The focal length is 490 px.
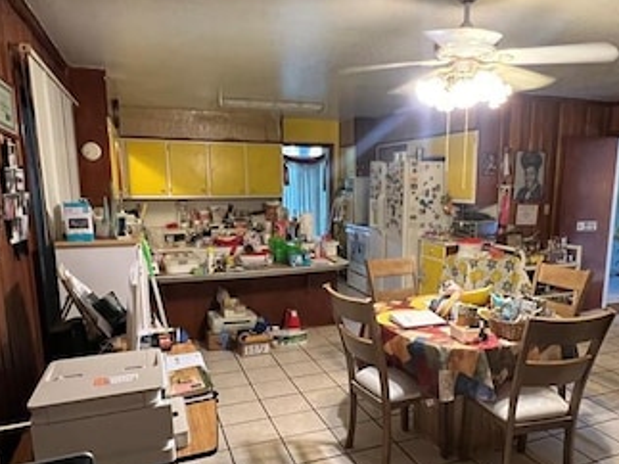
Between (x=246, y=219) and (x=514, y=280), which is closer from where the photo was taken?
(x=514, y=280)

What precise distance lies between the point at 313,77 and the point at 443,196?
6.19 ft

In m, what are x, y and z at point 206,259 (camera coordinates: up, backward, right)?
(-0.28, -4.63, -0.92)

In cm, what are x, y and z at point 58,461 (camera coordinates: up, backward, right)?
(-52, -112, -56)

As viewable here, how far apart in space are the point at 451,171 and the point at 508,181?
1.92 feet

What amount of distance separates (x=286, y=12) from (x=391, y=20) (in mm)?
555

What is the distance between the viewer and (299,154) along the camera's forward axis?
7.11 m

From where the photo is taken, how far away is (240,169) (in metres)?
6.05

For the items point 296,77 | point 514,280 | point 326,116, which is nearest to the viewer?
point 514,280

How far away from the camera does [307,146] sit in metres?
6.46

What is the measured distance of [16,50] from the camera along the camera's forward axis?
2532mm

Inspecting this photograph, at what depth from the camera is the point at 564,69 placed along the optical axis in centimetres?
362

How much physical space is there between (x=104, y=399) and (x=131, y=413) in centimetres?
8

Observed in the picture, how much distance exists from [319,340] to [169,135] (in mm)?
3013

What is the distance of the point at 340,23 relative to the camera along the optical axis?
9.09ft

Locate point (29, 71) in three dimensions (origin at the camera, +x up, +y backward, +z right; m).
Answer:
(0.76, -2.64, -1.35)

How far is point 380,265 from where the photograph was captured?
133 inches

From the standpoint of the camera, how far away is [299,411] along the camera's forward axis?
10.3ft

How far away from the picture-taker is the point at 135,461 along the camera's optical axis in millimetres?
1348

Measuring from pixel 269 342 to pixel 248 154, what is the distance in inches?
101

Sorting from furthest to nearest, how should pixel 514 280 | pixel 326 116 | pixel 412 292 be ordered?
pixel 326 116 > pixel 412 292 > pixel 514 280

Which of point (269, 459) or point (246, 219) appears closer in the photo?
point (269, 459)

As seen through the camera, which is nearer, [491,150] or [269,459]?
[269,459]
